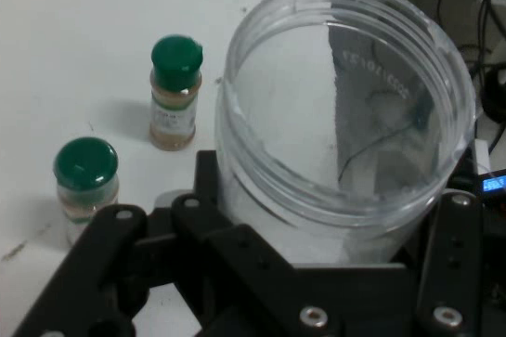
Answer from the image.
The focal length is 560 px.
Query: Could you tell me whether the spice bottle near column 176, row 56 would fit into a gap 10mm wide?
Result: nope
